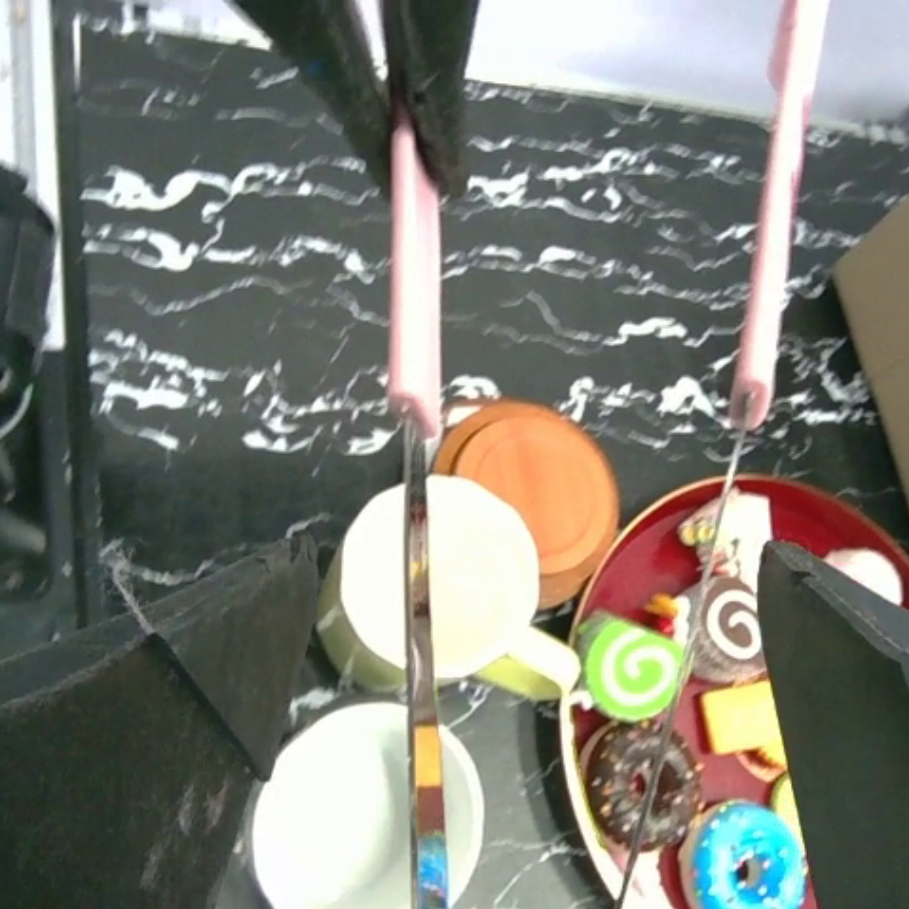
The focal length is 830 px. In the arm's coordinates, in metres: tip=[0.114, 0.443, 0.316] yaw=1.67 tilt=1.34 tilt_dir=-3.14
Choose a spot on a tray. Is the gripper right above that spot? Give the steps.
Tray: at (646, 568)
Spot straight below the gripper: (347, 723)
Offset right in the picture ≈ 0.179 m
Offset up in the picture ≈ 0.111 m
Picture right, in the arm's axes = (cos(yaw), sin(yaw)) = (cos(1.67), sin(1.67)) = (-0.099, 0.995)
Picture up, in the arm's axes = (-sin(yaw), cos(yaw)) = (-0.995, -0.099)
Move = offset right · picture right + offset up · picture up = 0.179 · (-0.099, 0.995) + 0.111 · (-0.995, -0.099) = (-0.128, 0.167) m
Goal = tip + move = (0.114, 0.443) + (-0.128, 0.167) = (-0.014, 0.610) m
Distance to move = √((-0.128)² + 0.167²) = 0.210 m
Lined up (within 0.02 m)? 0.210 ≥ 0.02, so no
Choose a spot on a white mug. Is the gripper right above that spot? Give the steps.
White mug: at (490, 646)
Spot straight below the gripper: (347, 723)
Offset right in the picture ≈ 0.050 m
Offset up in the picture ≈ 0.029 m
Picture right, in the arm's axes = (cos(yaw), sin(yaw)) = (cos(1.67), sin(1.67)) = (-0.099, 0.995)
Picture up, in the arm's axes = (-sin(yaw), cos(yaw)) = (-0.995, -0.099)
Move = offset right · picture right + offset up · picture up = 0.050 · (-0.099, 0.995) + 0.029 · (-0.995, -0.099) = (-0.034, 0.047) m
Goal = tip + move = (0.114, 0.443) + (-0.034, 0.047) = (0.080, 0.490) m
Distance to move = √((-0.034)² + 0.047²) = 0.058 m
Lined up (within 0.02 m)? 0.058 ≥ 0.02, so no
